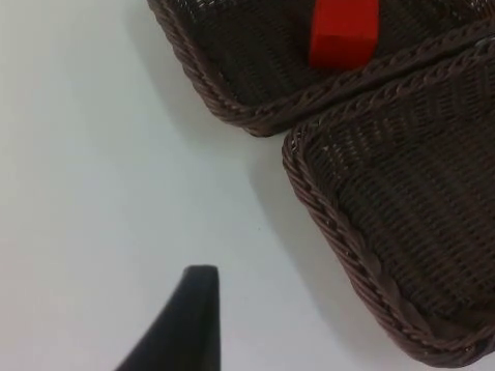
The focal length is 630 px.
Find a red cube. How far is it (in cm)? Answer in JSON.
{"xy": [343, 27], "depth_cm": 51.1}
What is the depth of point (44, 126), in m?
0.549
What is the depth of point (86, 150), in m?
0.534
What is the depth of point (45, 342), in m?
0.446
